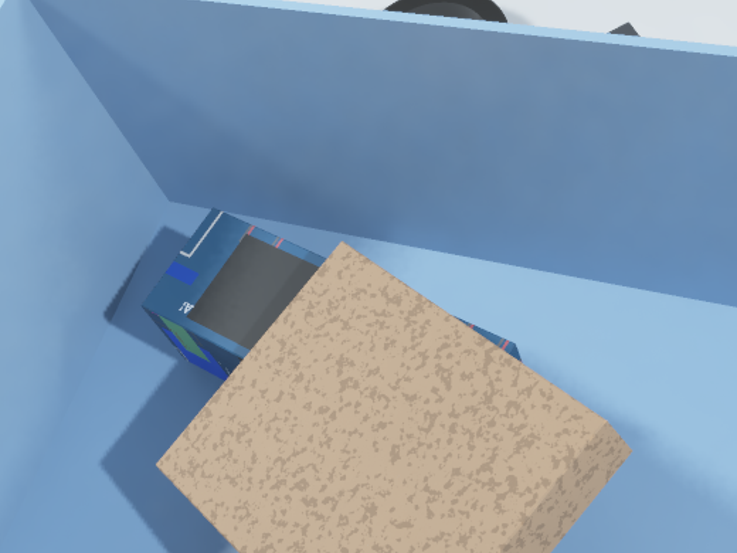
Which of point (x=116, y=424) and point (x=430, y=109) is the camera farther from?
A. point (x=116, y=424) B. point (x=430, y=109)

A

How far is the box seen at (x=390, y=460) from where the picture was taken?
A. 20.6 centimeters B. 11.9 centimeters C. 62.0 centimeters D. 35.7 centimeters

C

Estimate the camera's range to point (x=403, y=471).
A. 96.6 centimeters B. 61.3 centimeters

B

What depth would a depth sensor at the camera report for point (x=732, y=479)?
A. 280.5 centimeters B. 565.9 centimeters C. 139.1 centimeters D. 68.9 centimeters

D

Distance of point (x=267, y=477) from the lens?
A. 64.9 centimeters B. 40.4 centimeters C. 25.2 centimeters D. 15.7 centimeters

A

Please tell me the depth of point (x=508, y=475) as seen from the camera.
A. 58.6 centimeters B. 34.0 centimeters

A

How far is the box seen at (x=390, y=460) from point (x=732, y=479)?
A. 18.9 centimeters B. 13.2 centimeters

A

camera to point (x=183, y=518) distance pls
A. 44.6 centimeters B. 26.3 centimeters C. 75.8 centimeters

C

